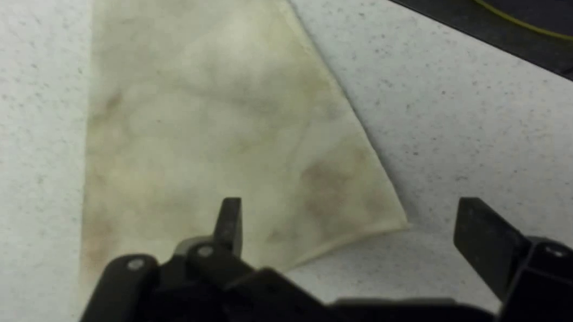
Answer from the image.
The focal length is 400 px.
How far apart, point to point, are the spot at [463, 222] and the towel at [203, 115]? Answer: roughly 14.6 cm
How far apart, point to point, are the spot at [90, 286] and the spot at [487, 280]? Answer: roughly 25.6 cm
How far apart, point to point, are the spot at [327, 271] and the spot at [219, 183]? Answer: roughly 9.5 cm
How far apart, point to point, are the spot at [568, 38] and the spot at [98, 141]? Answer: roughly 115.2 cm
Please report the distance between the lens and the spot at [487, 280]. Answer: About 14.0 cm from the camera.
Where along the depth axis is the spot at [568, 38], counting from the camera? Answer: 100.6 cm from the camera.
